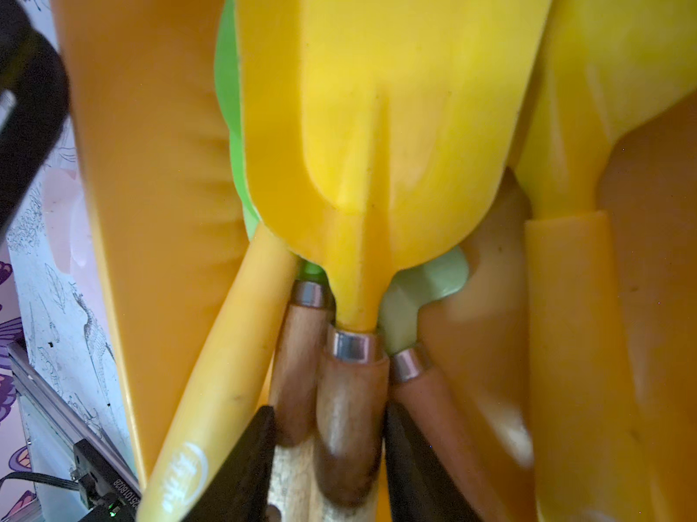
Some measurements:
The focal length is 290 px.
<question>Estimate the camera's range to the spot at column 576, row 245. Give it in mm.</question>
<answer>about 72 mm</answer>
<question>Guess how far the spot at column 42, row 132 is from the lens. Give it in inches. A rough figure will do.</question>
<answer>about 3 in</answer>
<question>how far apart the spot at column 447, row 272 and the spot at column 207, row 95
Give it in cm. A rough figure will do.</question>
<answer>about 10 cm</answer>
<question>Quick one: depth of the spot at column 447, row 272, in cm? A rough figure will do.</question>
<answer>about 9 cm</answer>
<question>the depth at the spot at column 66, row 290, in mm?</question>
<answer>about 269 mm</answer>
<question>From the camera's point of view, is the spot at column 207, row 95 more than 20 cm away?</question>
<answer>nope</answer>
